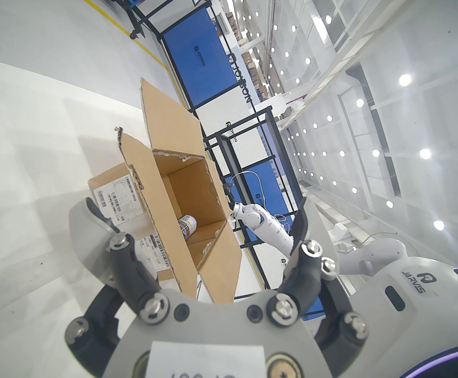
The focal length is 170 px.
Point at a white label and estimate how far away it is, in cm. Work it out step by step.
Location: (116, 198)
Edge pixels: (110, 182), (127, 220)
Apparent size = √((127 - 110)² + (220 - 182)²) = 42 px
Actual size ≈ 7.8 cm
Distance = focal length · actual size / apparent size = 170 · 7.8 / 42 = 31.6 cm
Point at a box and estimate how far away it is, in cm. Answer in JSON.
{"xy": [174, 179], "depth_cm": 61.9}
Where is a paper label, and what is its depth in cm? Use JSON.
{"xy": [151, 248], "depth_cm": 28.5}
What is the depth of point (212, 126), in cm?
325.6
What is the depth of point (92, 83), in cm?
129.5
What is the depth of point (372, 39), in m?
3.197
